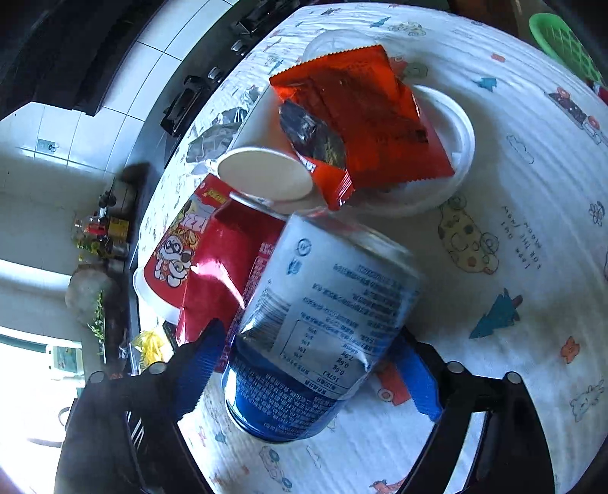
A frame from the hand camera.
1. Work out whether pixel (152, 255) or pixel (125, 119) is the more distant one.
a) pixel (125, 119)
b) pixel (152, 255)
a
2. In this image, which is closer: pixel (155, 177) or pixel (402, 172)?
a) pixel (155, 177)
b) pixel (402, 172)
b
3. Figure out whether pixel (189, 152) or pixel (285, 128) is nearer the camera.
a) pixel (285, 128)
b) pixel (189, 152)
a
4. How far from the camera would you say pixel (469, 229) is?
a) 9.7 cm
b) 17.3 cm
a
